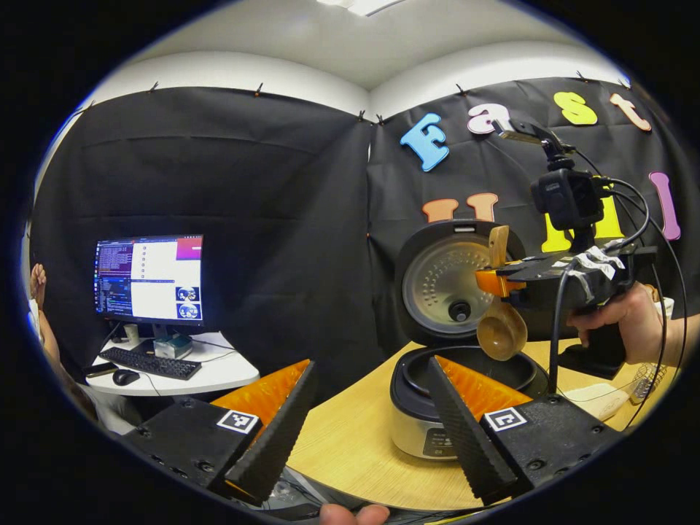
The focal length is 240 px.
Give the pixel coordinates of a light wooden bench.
(348, 437)
